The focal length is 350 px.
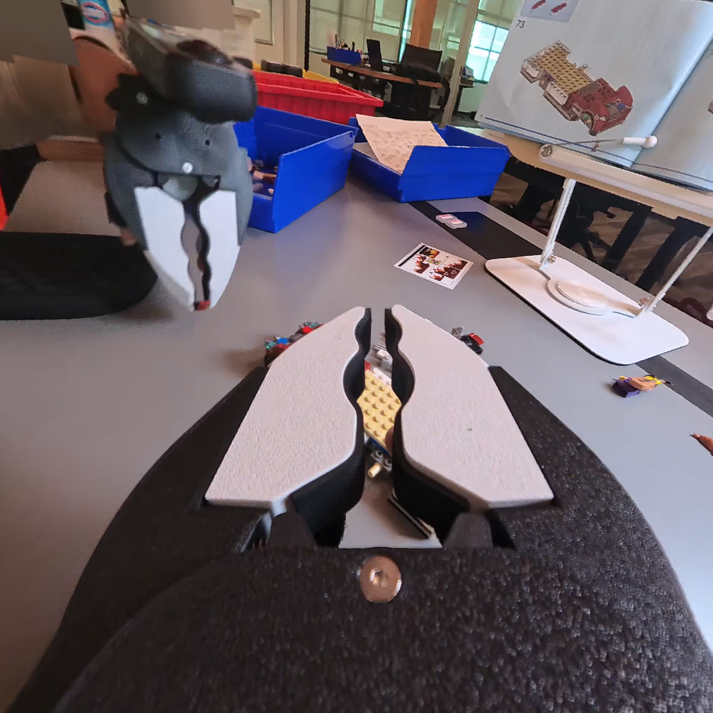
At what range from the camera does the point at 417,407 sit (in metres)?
0.083

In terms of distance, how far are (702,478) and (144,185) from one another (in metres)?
0.453

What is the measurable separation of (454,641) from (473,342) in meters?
0.319

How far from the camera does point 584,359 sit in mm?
349

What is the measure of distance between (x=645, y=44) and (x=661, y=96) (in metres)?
0.050

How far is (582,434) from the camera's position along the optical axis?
0.906ft

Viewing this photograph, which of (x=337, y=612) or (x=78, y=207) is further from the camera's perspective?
(x=78, y=207)

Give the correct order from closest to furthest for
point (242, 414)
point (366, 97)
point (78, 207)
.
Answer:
point (242, 414)
point (78, 207)
point (366, 97)

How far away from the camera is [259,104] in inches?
27.47

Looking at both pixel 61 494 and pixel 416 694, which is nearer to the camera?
pixel 416 694

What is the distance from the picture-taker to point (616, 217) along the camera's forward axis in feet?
9.784

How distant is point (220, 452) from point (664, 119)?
0.439m

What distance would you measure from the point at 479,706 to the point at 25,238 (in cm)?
48.8

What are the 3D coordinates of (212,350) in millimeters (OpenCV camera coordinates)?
(-117, -7, 300)

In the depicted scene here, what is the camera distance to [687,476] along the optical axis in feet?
0.843

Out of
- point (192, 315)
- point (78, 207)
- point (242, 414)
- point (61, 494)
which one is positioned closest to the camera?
point (242, 414)

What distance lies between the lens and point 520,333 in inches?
14.55

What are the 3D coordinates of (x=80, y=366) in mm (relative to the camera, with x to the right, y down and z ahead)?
(-201, 6, 273)

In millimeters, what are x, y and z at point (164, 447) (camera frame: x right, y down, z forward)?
(-119, 55, 233)

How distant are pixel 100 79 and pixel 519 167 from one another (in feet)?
6.893

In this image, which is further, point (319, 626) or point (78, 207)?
point (78, 207)

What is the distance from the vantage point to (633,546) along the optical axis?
56mm

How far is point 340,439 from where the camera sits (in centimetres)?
7.7
